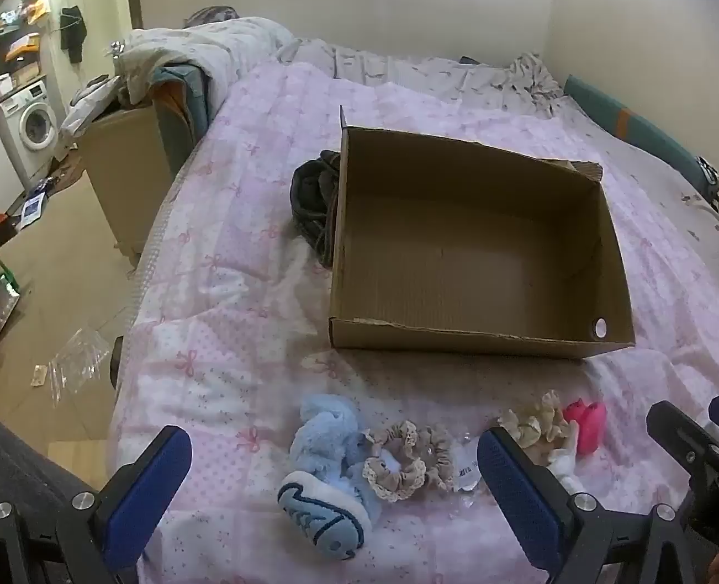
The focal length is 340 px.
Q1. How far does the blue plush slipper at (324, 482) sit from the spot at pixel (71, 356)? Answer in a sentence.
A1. The distance of the spot at pixel (71, 356) from the blue plush slipper at (324, 482) is about 106.9 cm.

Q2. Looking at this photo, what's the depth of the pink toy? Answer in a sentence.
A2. The depth of the pink toy is 23.1 cm.

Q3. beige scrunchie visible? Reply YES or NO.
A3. YES

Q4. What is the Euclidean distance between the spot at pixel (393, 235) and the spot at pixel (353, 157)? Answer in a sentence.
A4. A string stretched from the spot at pixel (393, 235) to the spot at pixel (353, 157) would measure 9.5 cm.

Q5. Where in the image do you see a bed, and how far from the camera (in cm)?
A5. (239, 261), 35.5 cm

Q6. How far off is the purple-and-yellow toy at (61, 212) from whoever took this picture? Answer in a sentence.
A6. This image doesn't seem to have a purple-and-yellow toy in it.

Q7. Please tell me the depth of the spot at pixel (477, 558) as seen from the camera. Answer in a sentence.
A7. The spot at pixel (477, 558) lies at roughly 17.1 cm from the camera.

